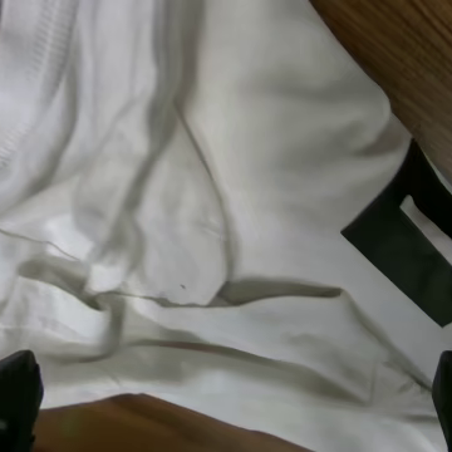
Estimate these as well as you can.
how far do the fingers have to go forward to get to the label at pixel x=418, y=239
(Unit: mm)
97
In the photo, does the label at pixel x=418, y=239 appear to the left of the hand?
No
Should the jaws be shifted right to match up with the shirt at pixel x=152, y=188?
No
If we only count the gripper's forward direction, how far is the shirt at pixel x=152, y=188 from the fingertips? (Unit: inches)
3.4
